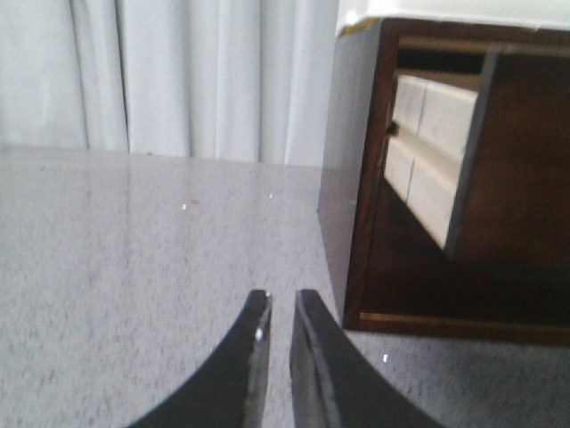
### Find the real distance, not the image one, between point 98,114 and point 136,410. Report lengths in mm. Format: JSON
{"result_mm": 654}

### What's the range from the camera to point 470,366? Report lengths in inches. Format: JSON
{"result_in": 11.1}

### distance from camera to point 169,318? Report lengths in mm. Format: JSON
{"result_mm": 311}

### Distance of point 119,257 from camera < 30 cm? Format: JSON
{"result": false}

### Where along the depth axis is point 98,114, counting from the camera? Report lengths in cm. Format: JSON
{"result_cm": 77.7}

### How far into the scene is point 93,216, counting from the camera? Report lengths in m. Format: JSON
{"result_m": 0.489}

